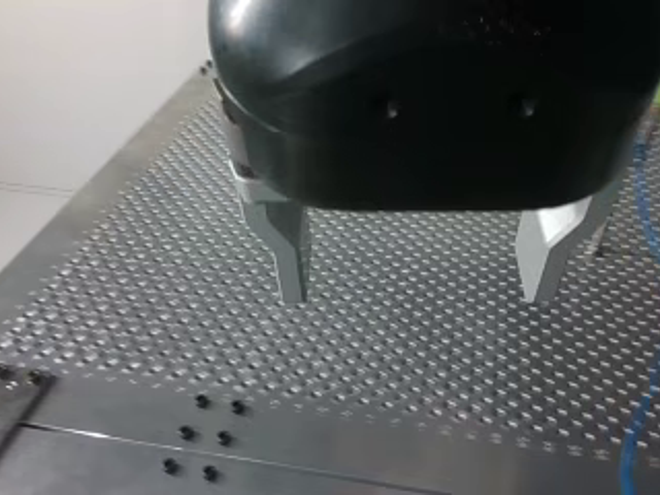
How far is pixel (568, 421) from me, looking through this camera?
~0.491 m
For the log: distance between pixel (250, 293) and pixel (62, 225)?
~0.240 m
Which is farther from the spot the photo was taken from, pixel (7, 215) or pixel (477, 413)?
pixel (7, 215)
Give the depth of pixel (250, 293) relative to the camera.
~0.615 m
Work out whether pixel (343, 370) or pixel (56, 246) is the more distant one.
pixel (56, 246)
